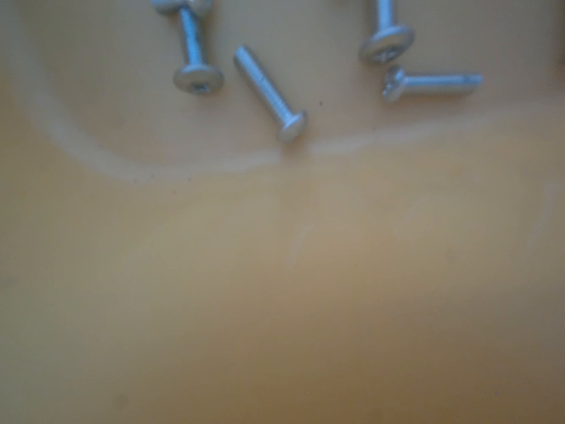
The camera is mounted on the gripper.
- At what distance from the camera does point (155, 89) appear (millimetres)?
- 66 mm
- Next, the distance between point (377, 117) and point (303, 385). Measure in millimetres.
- 84 mm
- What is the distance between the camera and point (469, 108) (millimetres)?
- 69 mm
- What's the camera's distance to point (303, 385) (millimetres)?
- 80 mm
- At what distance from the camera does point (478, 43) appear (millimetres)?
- 61 mm
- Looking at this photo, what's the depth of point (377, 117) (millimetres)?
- 67 mm
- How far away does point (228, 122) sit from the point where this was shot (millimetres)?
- 69 mm
